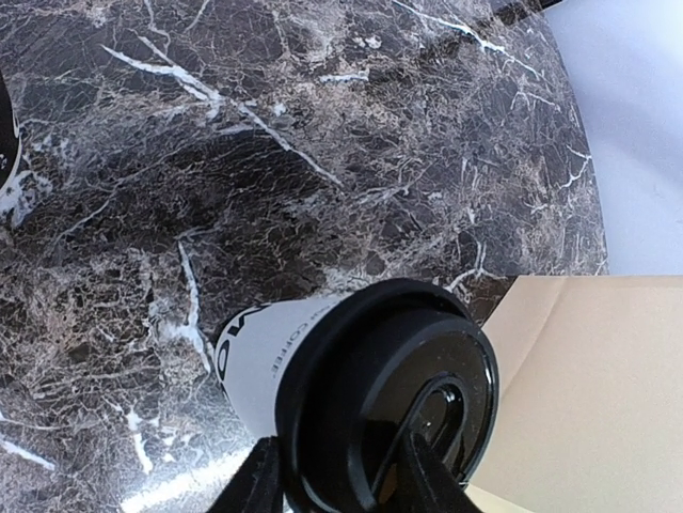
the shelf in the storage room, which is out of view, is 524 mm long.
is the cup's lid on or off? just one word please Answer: on
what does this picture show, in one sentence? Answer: it shows a white paper cup with a black lid on a dark marbled surface, next to a tan cardboard-like piece and just above the tips of a gripper.
how much deeper in the frame is the point near 598,385 than the point near 374,395
Use centimetres. Answer: 10.1 cm
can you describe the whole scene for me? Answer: a white paper cup with a shiny black lid is on a dark marble-patterned surface with white veins, with the dark tips of a gripper at the bottom edge. a plain tan, cardboard-like piece is on the right, and a pale area shows past the edge of the surface. part of another dark object peeks in at the left edge.
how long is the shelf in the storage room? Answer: the shelf in the storage room is 524 mm long.
Looking at this photo, what's the depth of pixel 67,421 in centimetres? Answer: 14.1 cm
